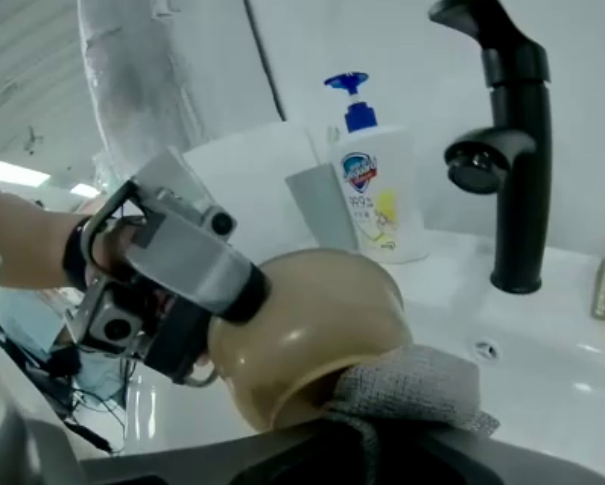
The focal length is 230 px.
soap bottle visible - yes
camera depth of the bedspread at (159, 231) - not in the image
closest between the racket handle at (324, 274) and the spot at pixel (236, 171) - not in view
